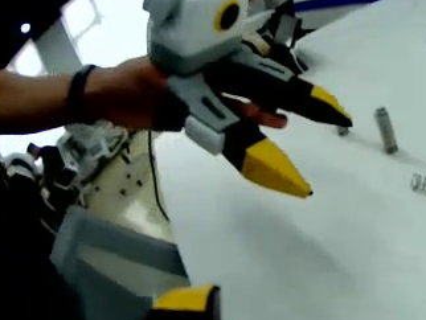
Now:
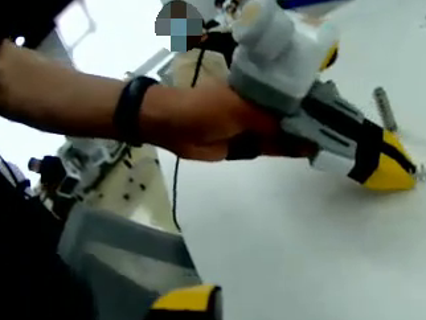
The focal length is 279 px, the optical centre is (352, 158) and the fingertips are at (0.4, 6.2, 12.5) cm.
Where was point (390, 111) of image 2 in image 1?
[392, 132]
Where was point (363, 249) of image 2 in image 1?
[364, 261]
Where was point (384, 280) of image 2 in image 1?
[382, 295]
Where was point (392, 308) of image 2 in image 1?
out of view
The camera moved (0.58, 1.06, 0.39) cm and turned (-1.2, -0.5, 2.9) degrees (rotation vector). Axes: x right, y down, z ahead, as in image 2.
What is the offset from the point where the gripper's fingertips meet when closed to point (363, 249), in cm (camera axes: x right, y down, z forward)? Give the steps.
In image 1: (364, 261)
Lens distortion: small
Corrected for the turn = (364, 261) rotated by (1.2, 0.5, -2.9) degrees = (371, 254)
Disparity in x = 371 - 363 = 8 px, too small to triangulate
Depth by eye ≈ 22.8 cm
Right of the camera ≈ 0.9 cm
Down from the camera ≈ 7.7 cm
Offset = (right, down, depth) - fingertips = (0.9, 7.7, 22.8) - (0.4, 6.2, 12.5) = (0.5, 1.5, 10.3) cm
Between the fingers? no
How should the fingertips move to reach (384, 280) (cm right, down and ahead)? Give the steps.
In image 1: (382, 295)
Lens distortion: too large to triangulate
Depth by eye ≈ 20.1 cm
Right of the camera ≈ 2.5 cm
Down from the camera ≈ 9.6 cm
Offset = (right, down, depth) - fingertips = (2.5, 9.6, 20.1) - (0.4, 6.2, 12.5) = (2.1, 3.4, 7.6) cm
Between the fingers? no
